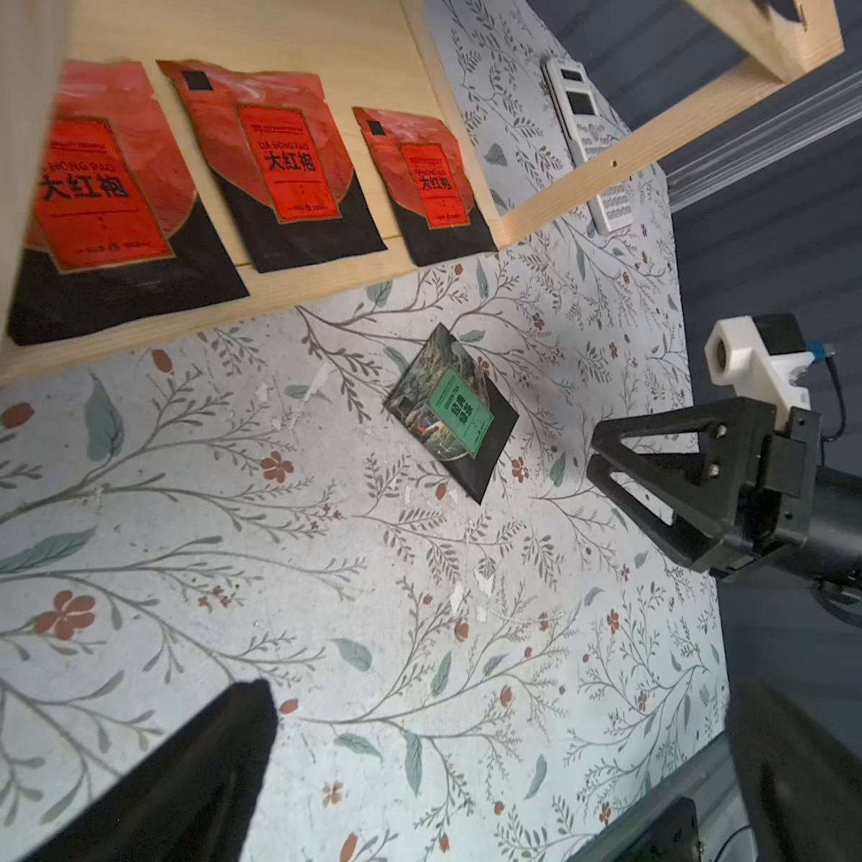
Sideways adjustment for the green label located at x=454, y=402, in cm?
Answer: 2.6 centimeters to the left
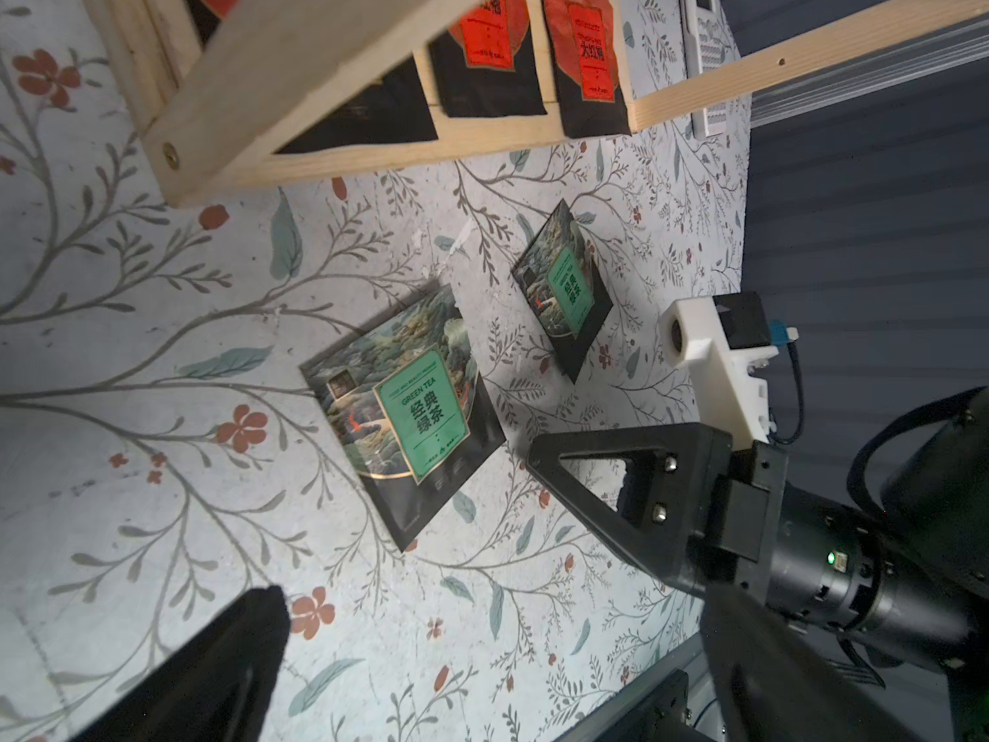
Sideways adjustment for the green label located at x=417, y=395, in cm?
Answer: 3.2 centimeters to the left
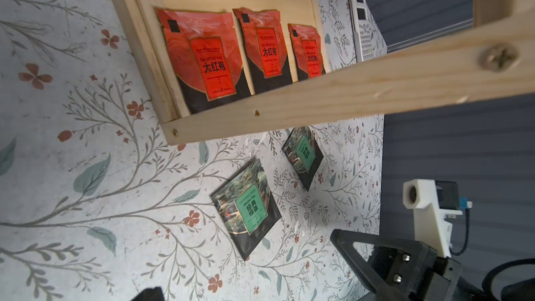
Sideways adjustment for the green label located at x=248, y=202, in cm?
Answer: 2.2 centimeters to the left
